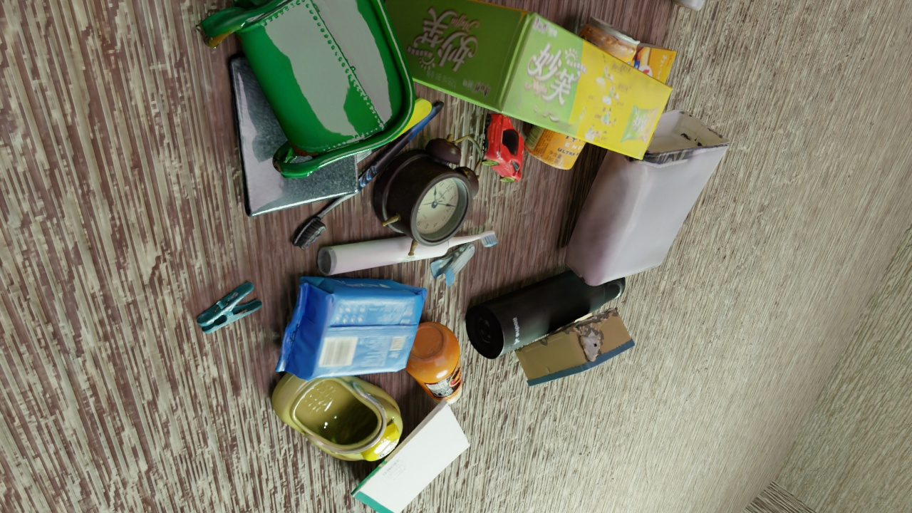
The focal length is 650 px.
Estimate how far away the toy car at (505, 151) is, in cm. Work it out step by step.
Edge pixels: (507, 116), (501, 180)
Real size ≈ 6.4 cm
Size in pixels = sqrt((507 - 501)^2 + (180 - 116)^2) = 64 px
Distance from the camera = focal length * real size / size in pixels = 650 * 6.4 / 64 = 65.0 cm
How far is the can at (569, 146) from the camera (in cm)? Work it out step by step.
Edge pixels: (616, 28), (545, 163)
Real size ≈ 15.6 cm
Size in pixels = sqrt((616 - 545)^2 + (163 - 28)^2) = 153 px
Distance from the camera = focal length * real size / size in pixels = 650 * 15.6 / 153 = 66.3 cm
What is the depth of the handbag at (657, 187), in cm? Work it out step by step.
Edge pixels: (687, 113), (589, 285)
Real size ≈ 24.3 cm
Size in pixels = sqrt((687 - 589)^2 + (285 - 113)^2) = 198 px
Distance from the camera = focal length * real size / size in pixels = 650 * 24.3 / 198 = 79.8 cm
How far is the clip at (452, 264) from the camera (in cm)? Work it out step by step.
Edge pixels: (474, 245), (445, 283)
Real size ≈ 5.3 cm
Size in pixels = sqrt((474 - 445)^2 + (283 - 245)^2) = 48 px
Distance from the camera = focal length * real size / size in pixels = 650 * 5.3 / 48 = 71.8 cm
